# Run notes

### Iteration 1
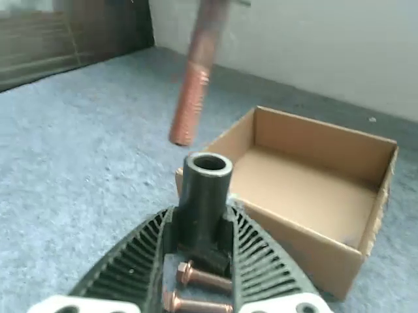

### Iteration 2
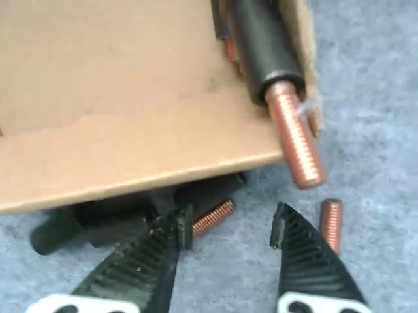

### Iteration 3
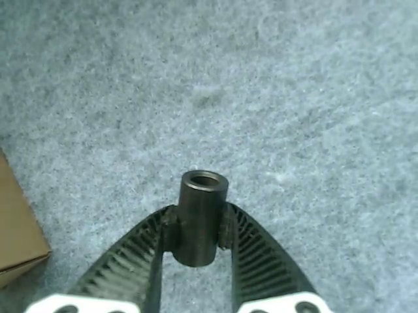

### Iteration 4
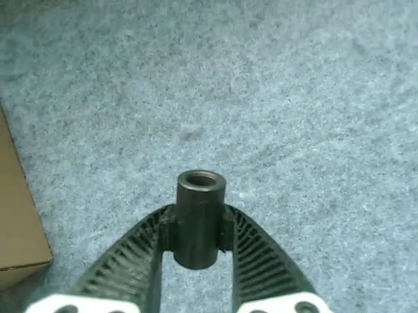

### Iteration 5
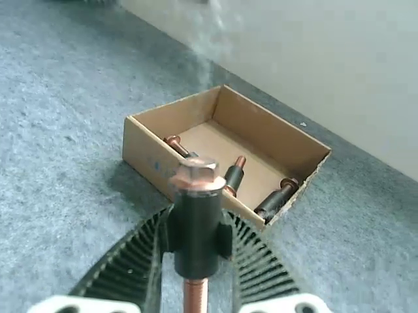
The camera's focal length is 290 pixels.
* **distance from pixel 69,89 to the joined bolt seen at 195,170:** 12.4 inches
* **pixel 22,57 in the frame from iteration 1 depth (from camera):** 21.5 inches
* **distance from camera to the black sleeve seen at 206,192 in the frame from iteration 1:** 4.2 inches
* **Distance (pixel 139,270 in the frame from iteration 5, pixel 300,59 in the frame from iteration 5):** 17.1 inches
